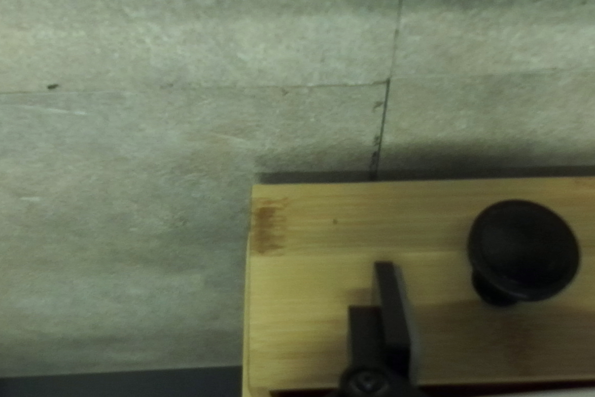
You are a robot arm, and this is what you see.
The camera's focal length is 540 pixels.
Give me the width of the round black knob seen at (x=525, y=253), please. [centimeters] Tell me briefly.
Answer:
To grasp the round black knob seen at (x=525, y=253), the gripper must open about 3.1 centimetres.
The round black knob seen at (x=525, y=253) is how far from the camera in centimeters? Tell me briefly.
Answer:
The z-distance from the camera to the round black knob seen at (x=525, y=253) is 15.8 centimetres.
